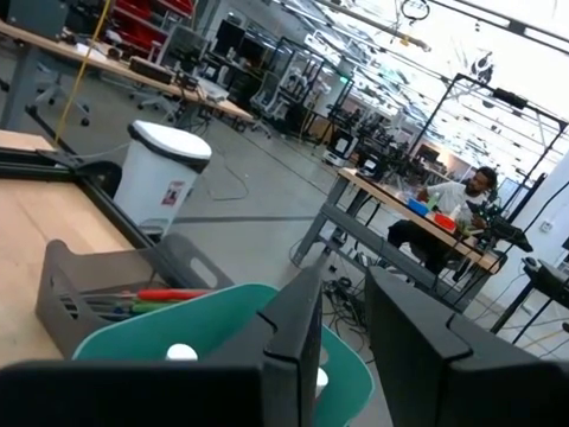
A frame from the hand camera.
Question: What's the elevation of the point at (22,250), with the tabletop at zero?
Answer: 0.0 centimetres

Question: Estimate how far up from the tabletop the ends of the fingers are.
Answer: 31.4 centimetres

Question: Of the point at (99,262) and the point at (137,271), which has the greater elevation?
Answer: The point at (99,262)

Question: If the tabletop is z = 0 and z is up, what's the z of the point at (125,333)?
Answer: 11.5 centimetres

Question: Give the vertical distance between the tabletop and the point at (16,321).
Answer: 0.0 centimetres

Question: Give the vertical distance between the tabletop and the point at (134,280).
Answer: 1.7 centimetres

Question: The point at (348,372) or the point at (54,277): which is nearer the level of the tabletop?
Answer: The point at (54,277)

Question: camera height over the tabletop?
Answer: 35.5 centimetres

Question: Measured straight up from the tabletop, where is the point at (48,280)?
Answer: 5.9 centimetres

